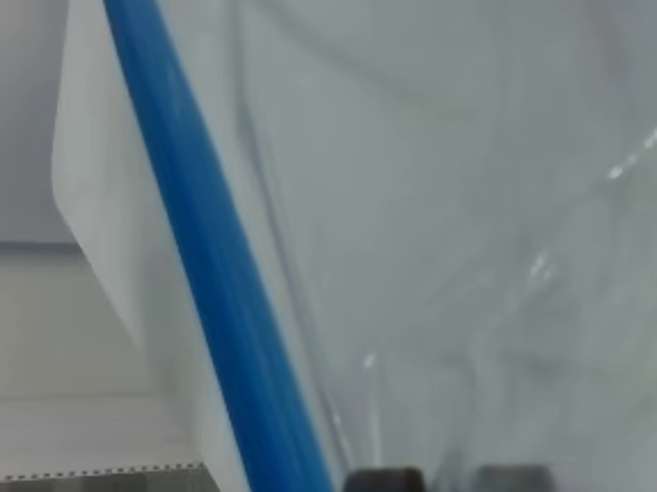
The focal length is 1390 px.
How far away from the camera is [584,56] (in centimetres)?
33.7

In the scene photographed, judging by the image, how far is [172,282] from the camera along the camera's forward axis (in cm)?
64.5

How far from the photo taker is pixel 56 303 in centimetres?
142.4

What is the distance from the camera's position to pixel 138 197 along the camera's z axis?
697mm

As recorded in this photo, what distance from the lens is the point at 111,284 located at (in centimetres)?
73.9

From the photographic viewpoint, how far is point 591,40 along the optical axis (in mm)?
335

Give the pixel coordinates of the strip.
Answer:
(163,165)

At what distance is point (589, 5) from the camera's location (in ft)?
1.108

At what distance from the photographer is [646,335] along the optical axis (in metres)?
0.298
